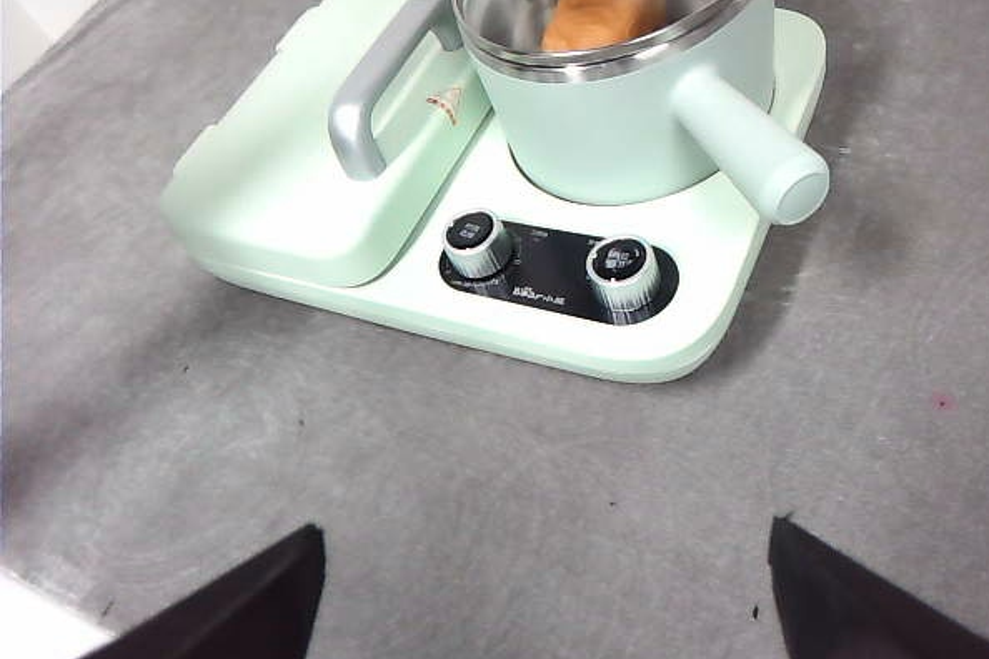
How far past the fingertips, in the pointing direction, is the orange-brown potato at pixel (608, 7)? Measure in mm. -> 288mm ahead.
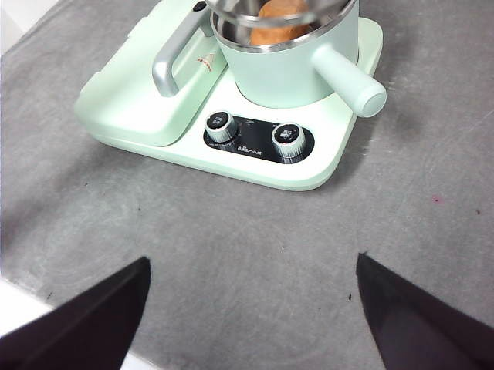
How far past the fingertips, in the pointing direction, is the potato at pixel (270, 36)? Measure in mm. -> 263mm ahead.
